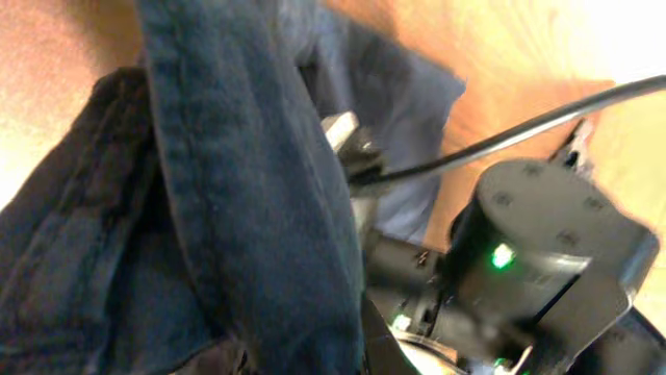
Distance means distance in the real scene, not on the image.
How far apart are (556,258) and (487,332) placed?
72mm

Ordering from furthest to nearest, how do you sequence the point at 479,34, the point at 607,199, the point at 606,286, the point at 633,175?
the point at 633,175 > the point at 479,34 > the point at 607,199 > the point at 606,286

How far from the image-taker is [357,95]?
1.010 feet

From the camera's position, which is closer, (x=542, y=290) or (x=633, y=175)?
(x=542, y=290)

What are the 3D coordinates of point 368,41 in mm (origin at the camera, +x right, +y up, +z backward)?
(30, 134, -306)

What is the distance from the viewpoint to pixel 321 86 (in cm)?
27.4

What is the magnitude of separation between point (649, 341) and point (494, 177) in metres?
0.122

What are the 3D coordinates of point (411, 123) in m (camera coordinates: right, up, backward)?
(0.084, 0.072, -0.372)

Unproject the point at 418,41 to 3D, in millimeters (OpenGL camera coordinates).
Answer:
(87, 154, -353)

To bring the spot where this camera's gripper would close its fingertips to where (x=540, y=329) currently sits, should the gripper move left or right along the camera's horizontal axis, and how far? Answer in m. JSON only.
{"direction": "right", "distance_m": 0.095}

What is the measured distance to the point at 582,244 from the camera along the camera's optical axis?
0.127m

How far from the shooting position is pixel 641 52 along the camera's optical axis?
728 mm

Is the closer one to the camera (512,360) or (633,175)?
(512,360)

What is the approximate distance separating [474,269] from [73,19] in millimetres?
238

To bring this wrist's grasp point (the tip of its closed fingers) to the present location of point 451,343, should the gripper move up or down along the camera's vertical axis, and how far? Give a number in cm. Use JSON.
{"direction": "down", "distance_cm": 5.4}

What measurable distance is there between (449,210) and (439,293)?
317mm

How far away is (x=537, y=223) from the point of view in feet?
0.437

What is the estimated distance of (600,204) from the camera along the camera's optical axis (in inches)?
5.54

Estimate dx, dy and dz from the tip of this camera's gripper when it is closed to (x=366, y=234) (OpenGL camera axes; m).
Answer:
(0.021, 0.004, -0.121)

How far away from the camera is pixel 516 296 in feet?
0.473

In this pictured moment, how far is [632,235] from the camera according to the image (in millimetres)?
130

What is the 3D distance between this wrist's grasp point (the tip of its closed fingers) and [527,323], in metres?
0.112

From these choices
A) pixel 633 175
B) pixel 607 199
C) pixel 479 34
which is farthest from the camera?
pixel 633 175

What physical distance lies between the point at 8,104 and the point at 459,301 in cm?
25.1

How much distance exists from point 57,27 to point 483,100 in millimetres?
460

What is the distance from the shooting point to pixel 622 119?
2.651 ft

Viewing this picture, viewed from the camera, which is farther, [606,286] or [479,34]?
[479,34]
